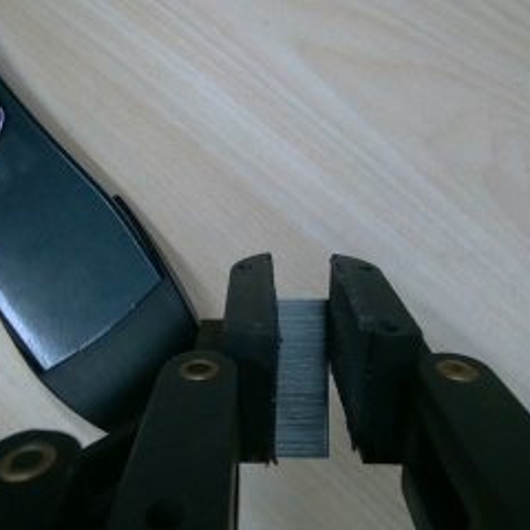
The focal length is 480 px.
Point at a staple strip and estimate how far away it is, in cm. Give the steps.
Pixel: (301, 376)
Edge pixels: (301, 299), (301, 458)
Apparent span = 458 − 299 = 159 px
True span ≈ 3.1 cm
Depth = focal length × true span ÷ apparent span = 480 × 3.1 ÷ 159 = 9.4 cm
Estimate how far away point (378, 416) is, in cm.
7.6
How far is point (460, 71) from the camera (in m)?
0.169
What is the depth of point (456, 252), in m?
0.151
